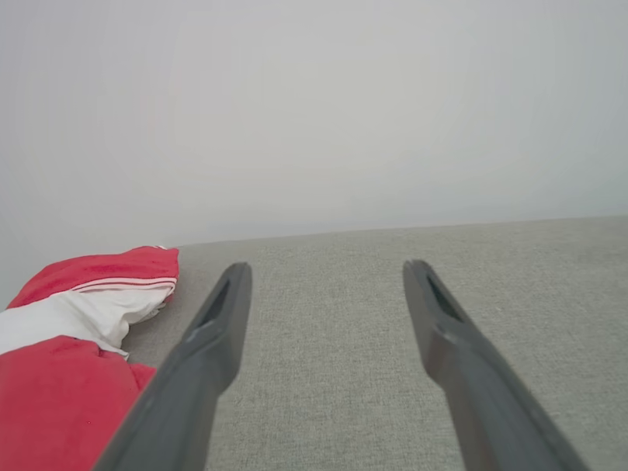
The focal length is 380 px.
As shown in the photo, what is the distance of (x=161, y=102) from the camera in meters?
0.518

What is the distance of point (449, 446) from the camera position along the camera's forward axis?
0.694ft

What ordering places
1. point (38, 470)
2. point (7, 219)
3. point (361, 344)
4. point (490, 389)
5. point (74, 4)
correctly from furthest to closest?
point (7, 219) > point (74, 4) > point (361, 344) > point (38, 470) > point (490, 389)

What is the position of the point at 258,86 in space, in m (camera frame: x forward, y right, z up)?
(0.507, -0.076, 0.203)

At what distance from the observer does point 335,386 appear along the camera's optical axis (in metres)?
0.255

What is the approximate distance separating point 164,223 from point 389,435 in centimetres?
49.6

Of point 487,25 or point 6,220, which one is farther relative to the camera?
point 6,220

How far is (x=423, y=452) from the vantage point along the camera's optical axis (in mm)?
211

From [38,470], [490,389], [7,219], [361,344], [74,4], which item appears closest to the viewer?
[490,389]

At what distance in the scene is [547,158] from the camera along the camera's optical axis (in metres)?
0.558

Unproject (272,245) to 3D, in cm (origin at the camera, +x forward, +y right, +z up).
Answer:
(44.2, -4.7, -1.2)

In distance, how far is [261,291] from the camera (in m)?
0.361

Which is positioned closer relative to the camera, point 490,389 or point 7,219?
point 490,389

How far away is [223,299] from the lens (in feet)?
0.299

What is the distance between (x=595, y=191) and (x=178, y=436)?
2.335ft

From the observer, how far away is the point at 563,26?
0.468 meters

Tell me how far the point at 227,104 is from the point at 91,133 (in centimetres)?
20.2

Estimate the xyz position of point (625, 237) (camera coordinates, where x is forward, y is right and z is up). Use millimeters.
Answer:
(341, 295, -3)

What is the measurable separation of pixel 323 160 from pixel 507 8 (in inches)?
12.39

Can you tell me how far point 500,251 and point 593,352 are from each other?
0.129 meters

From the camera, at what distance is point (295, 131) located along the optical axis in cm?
53.8

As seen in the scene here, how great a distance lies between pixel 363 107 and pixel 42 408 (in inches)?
18.42

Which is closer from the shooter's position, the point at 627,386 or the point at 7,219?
the point at 627,386
